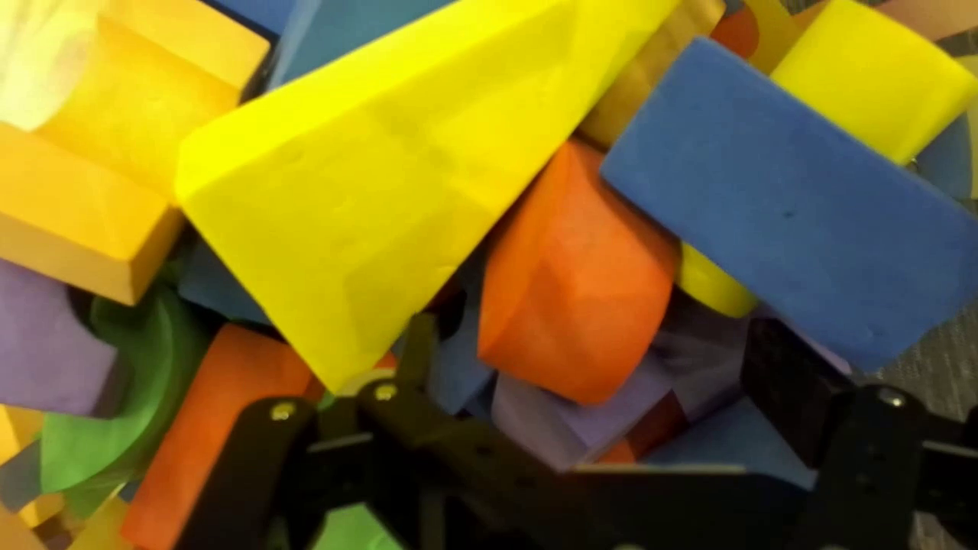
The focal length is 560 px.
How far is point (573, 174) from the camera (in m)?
0.134
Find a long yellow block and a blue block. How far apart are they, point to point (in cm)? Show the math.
Long yellow block: at (367, 192), depth ≈ 12.6 cm
Blue block: at (795, 199), depth ≈ 11.9 cm
Gap across the image ≈ 9.2 cm
Depth gap = 12.6 - 11.9 = 0.7 cm
Straight-line distance = √(gap across the image² + depth gap²) = √(9.2² + 0.7²) = 9.2 cm
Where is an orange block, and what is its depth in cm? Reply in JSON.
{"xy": [577, 283], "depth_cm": 13.2}
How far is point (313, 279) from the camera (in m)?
0.131
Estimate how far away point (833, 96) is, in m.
0.123
